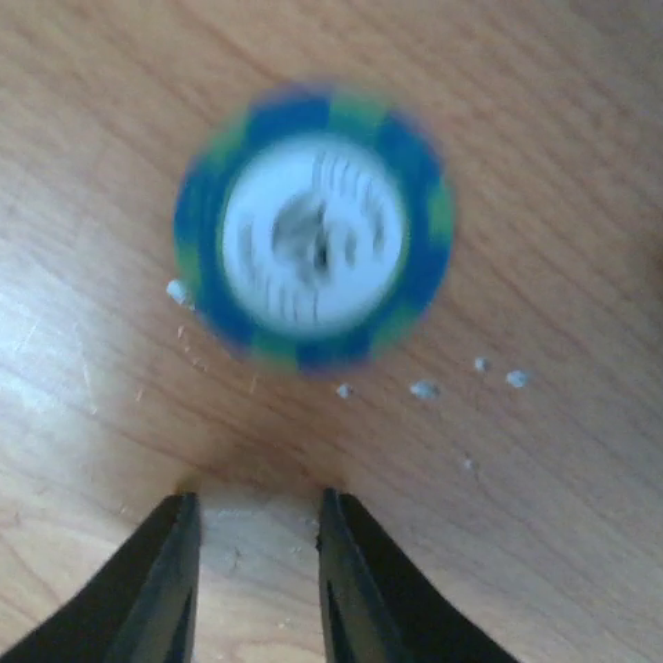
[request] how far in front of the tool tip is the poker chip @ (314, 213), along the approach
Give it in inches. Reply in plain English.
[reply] The poker chip @ (314, 213) lies ahead of the gripper tips, along the gripper axis, by 0.3 inches.
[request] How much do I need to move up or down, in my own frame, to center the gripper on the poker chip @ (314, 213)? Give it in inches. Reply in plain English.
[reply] The vertical component of the poker chip @ (314, 213)'s offset from the gripper axis, in the wrist image, is 2.1 inches up.
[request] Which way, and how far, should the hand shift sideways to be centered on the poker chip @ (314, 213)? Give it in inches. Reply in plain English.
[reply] Lining my fingers up with the poker chip @ (314, 213) takes a sideways move of 0.3 inches right.
